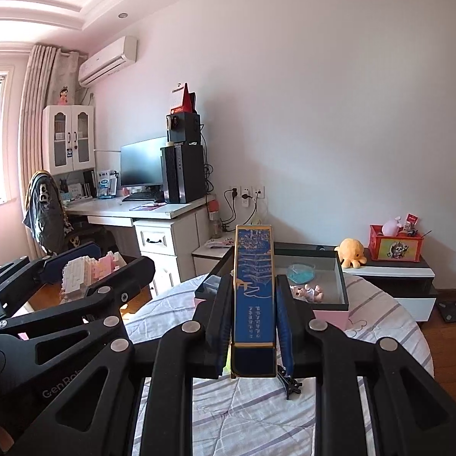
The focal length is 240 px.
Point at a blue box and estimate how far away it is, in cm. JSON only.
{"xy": [253, 294], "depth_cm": 9.8}
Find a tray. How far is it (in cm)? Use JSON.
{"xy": [341, 281], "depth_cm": 45.3}
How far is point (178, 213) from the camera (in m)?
1.293
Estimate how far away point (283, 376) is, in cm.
27.7
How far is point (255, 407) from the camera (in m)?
0.235
